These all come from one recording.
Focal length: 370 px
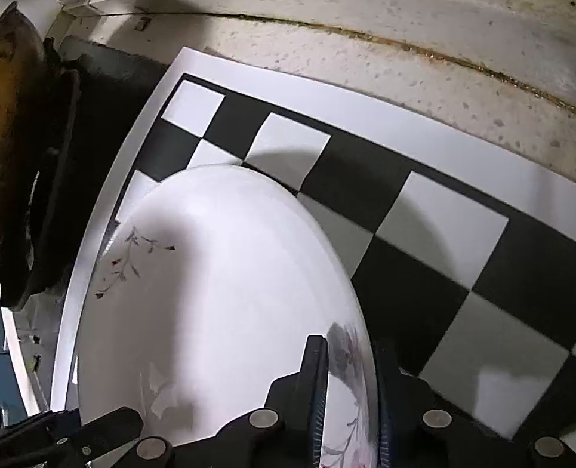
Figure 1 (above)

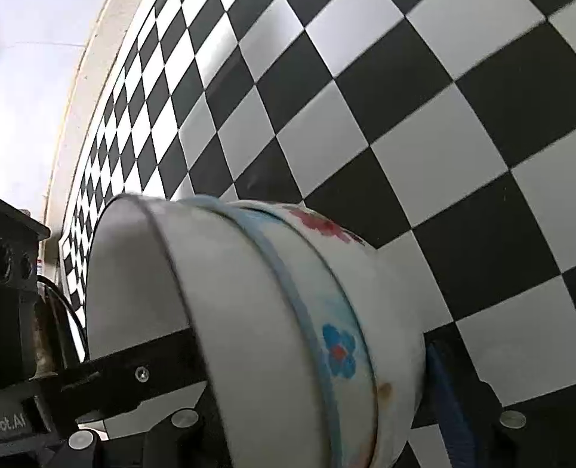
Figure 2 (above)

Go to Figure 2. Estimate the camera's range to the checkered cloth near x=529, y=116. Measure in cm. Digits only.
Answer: 8.7
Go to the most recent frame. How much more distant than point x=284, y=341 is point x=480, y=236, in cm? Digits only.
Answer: 2.7
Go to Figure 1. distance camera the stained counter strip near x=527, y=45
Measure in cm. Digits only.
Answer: 10.0
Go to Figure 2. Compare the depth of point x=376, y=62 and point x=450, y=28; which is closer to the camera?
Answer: point x=450, y=28
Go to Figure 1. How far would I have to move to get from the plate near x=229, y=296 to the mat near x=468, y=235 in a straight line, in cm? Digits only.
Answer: 11.3
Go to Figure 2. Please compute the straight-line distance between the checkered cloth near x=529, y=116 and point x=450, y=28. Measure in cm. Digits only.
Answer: 4.3
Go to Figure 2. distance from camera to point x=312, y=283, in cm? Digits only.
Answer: 8.8
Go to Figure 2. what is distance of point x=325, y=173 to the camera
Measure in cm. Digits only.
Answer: 14.2
